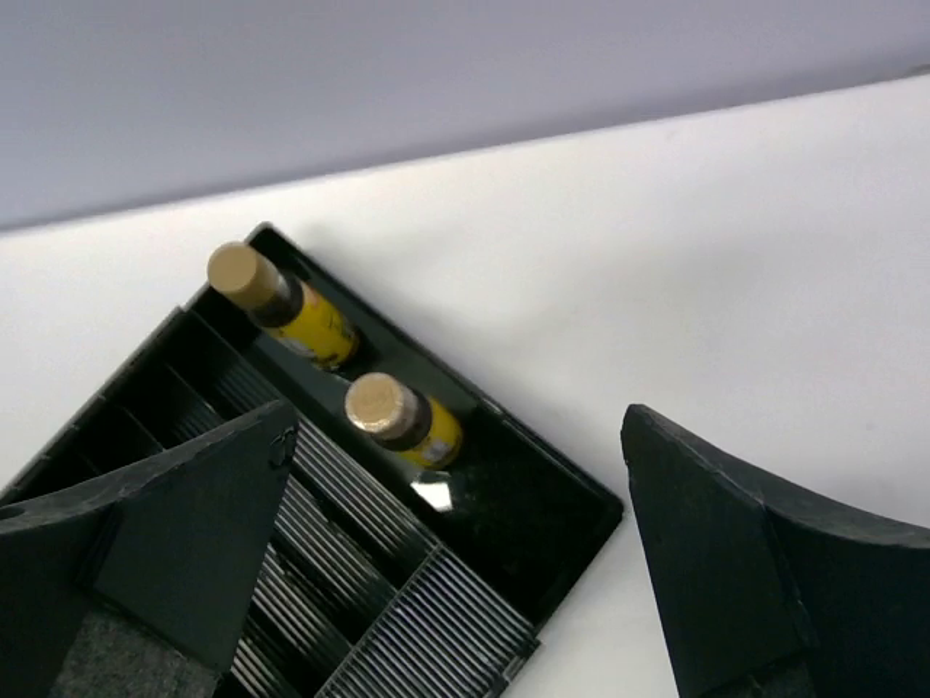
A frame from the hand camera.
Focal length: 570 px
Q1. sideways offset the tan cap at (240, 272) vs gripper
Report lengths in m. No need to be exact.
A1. Left by 0.12 m.

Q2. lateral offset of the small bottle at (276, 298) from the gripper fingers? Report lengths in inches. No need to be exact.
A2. Left by 4 in.

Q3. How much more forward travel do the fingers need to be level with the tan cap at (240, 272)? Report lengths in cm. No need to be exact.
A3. 13 cm.

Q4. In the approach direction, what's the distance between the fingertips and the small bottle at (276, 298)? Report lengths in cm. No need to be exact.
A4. 14 cm.

